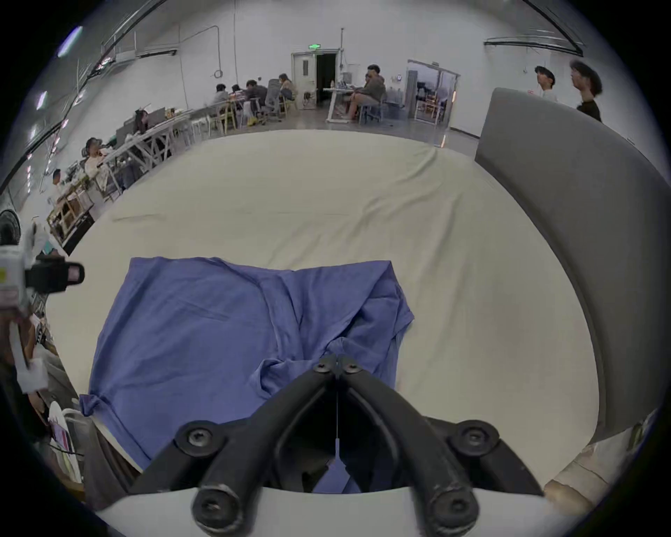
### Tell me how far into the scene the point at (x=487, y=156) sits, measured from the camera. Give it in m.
The point at (x=487, y=156) sits about 0.762 meters away.

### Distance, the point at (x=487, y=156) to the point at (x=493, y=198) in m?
0.478 meters

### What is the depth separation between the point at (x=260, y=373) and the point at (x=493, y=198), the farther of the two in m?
Approximately 0.342 meters.

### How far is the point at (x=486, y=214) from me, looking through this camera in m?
It's 0.469 meters away.

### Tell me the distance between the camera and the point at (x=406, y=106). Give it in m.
The point at (x=406, y=106) sits about 4.403 meters away.

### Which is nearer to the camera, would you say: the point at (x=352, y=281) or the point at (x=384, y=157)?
Should be the point at (x=352, y=281).

